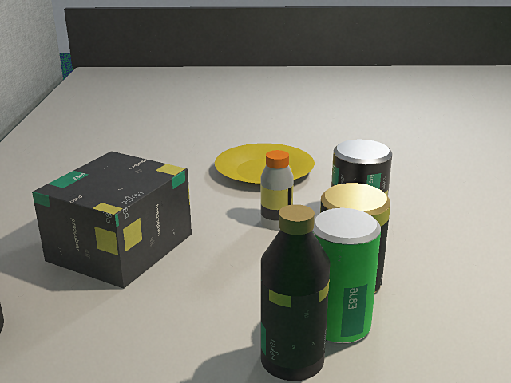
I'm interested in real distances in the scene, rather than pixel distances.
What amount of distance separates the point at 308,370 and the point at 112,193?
29.8 centimetres

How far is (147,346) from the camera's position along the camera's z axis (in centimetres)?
60.0

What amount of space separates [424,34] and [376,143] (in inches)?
33.33

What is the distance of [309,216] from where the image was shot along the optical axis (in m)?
0.507

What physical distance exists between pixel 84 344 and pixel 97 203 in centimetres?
15.3

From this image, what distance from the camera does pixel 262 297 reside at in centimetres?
54.1

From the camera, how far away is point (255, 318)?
63.8 centimetres

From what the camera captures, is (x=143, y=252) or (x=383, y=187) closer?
(x=143, y=252)

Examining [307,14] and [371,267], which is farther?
[307,14]

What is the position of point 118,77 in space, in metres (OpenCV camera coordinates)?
(-0.331, -0.275, 1.466)

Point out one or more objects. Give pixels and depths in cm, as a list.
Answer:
- can (349, 270): 55.9 cm
- box (113, 216): 64.5 cm

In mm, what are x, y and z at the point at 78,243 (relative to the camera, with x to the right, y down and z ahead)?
(-202, 60, 693)

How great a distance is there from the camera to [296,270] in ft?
1.666

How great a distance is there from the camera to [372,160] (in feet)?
2.422

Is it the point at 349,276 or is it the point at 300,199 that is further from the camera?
the point at 300,199

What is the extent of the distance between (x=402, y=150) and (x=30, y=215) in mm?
613

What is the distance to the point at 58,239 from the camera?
0.708 meters

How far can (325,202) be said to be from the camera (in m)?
0.641
